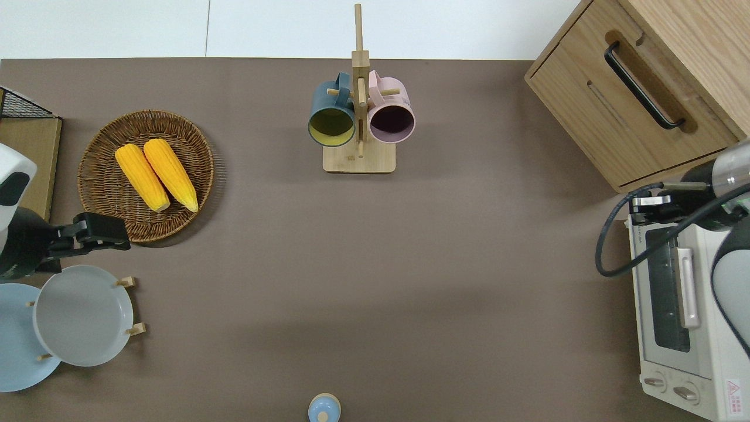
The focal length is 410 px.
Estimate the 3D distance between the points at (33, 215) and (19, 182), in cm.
6.8
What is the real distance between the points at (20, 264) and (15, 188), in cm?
8.1
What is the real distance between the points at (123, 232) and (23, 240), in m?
0.10
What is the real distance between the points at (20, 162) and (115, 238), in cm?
13.5
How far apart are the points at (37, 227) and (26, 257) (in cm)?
3.0
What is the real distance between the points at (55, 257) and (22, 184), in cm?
11.2
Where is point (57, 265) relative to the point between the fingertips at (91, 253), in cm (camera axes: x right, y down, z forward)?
-3.8, 1.5, -0.7
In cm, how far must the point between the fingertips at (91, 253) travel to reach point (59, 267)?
4.2
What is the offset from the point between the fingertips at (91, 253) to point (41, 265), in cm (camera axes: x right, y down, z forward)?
-3.8, 1.2, -3.1
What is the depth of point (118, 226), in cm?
47.3
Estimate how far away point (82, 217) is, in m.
0.42
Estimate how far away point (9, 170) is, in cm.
34.0
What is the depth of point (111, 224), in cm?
45.7
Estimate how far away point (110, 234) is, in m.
0.45
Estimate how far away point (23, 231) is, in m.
0.38
